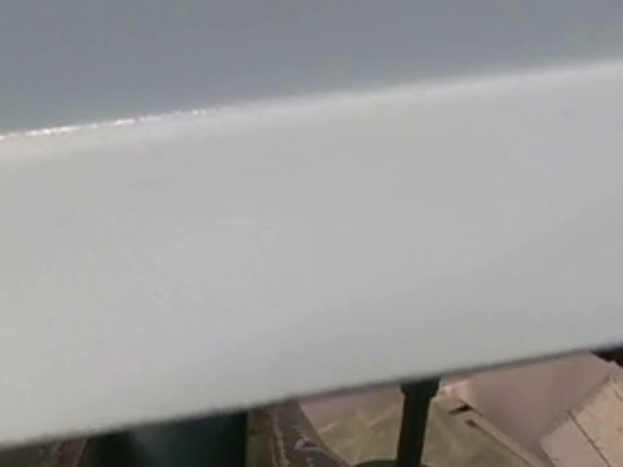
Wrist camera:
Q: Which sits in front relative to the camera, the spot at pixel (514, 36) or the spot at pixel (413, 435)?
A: the spot at pixel (514, 36)
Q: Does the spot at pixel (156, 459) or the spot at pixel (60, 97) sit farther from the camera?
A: the spot at pixel (156, 459)
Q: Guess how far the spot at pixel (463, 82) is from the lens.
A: 9.3cm
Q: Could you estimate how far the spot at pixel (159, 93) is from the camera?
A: 9.0cm
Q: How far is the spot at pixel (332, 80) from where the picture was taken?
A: 9.1cm
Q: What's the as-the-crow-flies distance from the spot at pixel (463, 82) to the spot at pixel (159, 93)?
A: 2.9cm
